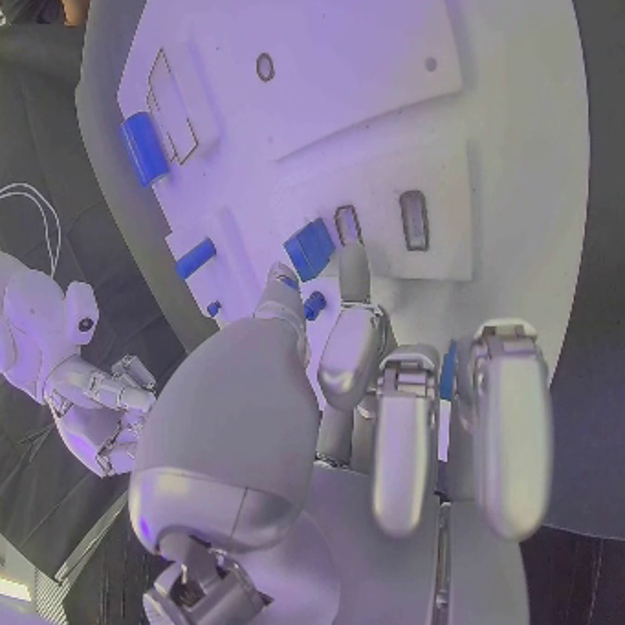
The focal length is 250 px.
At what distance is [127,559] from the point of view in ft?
1.986

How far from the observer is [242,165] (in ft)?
0.538

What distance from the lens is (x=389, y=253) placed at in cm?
12.6

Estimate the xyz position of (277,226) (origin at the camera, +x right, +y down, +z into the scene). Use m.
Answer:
(-0.025, -0.049, 0.170)

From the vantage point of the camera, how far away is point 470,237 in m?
0.096

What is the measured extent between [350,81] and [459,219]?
0.067 metres

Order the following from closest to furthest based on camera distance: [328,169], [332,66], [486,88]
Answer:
[486,88], [332,66], [328,169]

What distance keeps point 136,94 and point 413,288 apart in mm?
314

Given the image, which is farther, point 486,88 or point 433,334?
point 433,334

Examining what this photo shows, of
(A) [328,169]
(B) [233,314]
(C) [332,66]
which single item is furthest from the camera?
(B) [233,314]

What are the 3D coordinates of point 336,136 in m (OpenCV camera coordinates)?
(0.012, -0.073, 0.116)

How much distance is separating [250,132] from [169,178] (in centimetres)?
14.8

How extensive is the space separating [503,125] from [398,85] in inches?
1.72

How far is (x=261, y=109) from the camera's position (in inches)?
4.87

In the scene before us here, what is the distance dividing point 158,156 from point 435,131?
245 mm

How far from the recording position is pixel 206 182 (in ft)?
0.651

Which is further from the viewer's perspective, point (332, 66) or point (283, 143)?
point (283, 143)

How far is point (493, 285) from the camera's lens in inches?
4.11

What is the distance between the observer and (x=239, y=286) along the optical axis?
230 mm

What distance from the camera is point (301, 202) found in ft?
0.474

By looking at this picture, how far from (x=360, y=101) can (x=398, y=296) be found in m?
0.089

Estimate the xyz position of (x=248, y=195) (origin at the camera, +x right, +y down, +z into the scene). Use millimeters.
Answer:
(-48, -72, 176)
